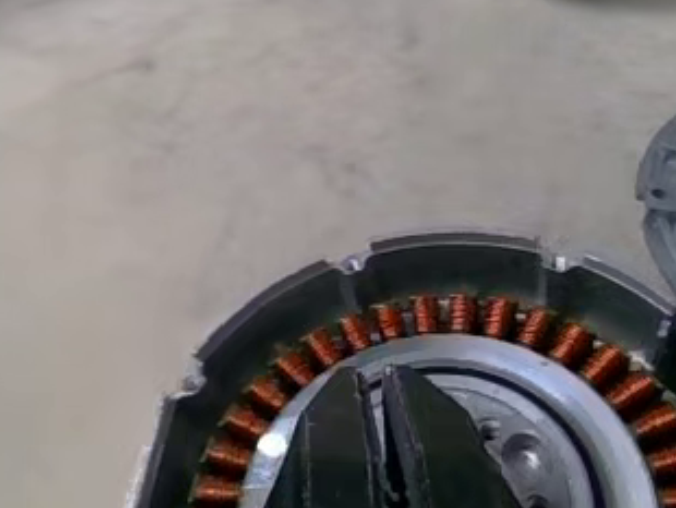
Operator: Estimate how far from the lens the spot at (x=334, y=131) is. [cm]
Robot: 20 centimetres
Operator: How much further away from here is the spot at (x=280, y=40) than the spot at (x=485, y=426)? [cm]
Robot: 11 centimetres
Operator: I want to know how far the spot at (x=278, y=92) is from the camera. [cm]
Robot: 21 centimetres
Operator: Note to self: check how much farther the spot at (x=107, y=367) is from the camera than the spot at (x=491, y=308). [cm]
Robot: 3 centimetres
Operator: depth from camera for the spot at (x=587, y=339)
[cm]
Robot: 13 centimetres
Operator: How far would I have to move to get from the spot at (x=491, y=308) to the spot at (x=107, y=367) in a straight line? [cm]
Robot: 8 centimetres
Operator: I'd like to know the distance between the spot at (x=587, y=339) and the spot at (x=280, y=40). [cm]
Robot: 13 centimetres
